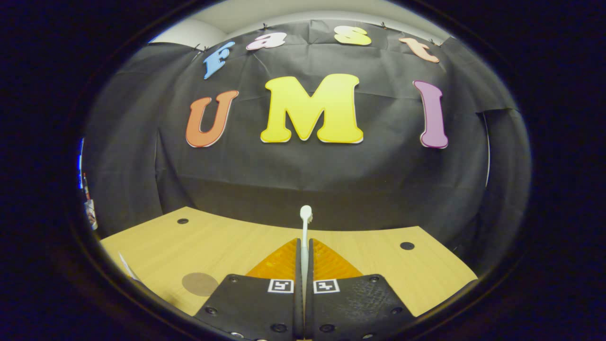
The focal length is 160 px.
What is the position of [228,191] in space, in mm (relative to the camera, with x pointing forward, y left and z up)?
(549, 304, -74)

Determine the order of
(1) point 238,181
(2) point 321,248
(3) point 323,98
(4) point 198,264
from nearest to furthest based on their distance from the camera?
(2) point 321,248
(4) point 198,264
(3) point 323,98
(1) point 238,181

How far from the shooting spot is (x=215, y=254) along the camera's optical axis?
32.6 centimetres

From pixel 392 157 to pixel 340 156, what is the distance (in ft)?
0.589

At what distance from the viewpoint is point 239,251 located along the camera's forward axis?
0.367 metres

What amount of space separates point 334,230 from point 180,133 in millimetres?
929

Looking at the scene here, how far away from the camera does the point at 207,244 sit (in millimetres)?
364

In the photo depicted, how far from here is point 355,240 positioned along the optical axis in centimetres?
45.6

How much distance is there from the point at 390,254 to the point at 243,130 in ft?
2.344

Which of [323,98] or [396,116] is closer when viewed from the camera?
[396,116]

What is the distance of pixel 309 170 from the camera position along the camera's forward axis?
50.0cm

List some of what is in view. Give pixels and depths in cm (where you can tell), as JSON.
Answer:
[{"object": "worktop", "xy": [227, 241], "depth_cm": 40.8}, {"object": "coaster", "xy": [200, 283]}, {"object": "toothbrush", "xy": [305, 232]}, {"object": "toothpaste tube", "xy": [125, 267]}]

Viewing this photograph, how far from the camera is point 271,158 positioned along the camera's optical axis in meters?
0.518

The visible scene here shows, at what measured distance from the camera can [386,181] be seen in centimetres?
45.5

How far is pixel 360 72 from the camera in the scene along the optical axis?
0.437 metres

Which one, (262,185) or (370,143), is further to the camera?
(262,185)

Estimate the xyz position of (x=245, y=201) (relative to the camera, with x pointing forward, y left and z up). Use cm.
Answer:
(54.5, 23.1, -11.5)

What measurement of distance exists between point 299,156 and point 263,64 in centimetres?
54.5
